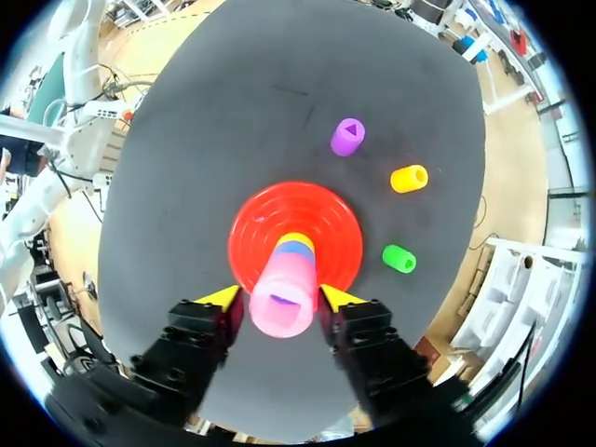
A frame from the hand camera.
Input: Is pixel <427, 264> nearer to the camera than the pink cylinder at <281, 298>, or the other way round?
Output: pink cylinder at <281, 298>
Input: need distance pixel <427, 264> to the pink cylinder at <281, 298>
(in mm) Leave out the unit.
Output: 249
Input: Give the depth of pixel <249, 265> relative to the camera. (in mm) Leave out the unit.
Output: 249
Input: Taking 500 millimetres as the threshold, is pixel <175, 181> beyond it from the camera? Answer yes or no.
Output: no
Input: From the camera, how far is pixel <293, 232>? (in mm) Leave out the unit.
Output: 237
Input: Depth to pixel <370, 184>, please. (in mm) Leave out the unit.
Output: 241
